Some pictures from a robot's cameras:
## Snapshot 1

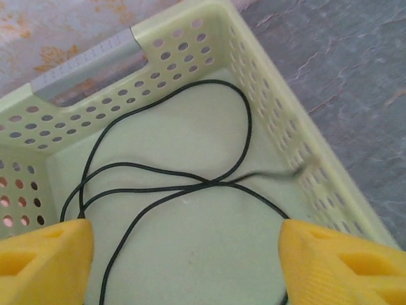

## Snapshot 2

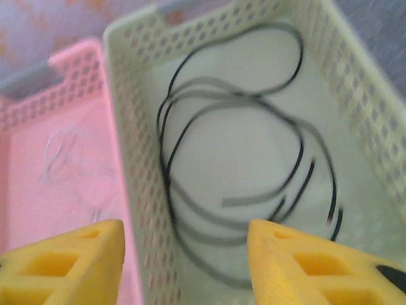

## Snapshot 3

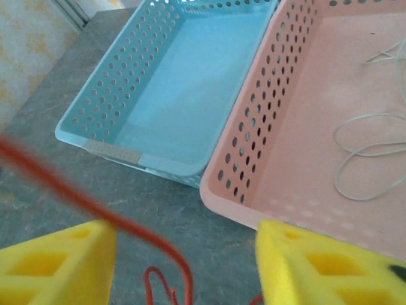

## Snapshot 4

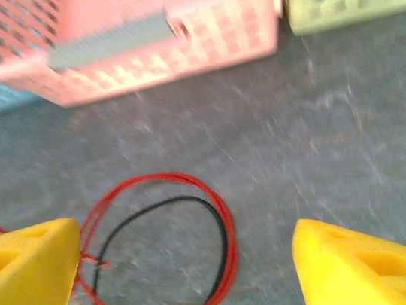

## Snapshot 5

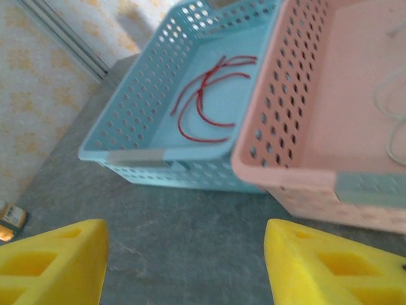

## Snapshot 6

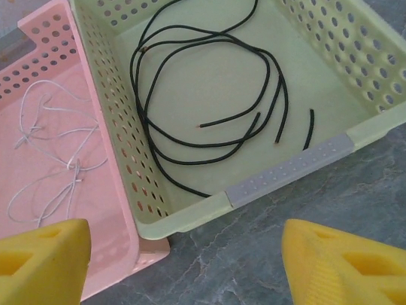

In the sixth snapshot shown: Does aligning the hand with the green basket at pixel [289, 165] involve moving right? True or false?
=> true
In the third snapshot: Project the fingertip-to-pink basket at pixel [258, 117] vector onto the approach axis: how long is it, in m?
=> 0.170 m forward.
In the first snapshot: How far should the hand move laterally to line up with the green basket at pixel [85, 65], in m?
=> Looks like 0.068 m left.
